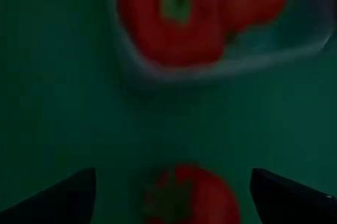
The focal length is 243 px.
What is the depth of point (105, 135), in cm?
19.8
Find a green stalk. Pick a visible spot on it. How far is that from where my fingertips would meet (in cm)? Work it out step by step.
Where the fingertips would meet: at (176, 177), depth: about 10.9 cm
Green stalk: at (169, 202), depth: about 15.6 cm
Forward = object depth - fingertip depth = 15.6 - 10.9 = 4.7 cm
Right of the fingertips: about 0.0 cm
Down from the fingertips: about 2.4 cm
Distance = sqrt(forward^2 + right^2 + down^2) = sqrt(4.7^2 + 0.0^2 + 2.4^2) = 5.3 cm
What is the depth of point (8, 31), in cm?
18.7
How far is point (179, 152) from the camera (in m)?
0.212
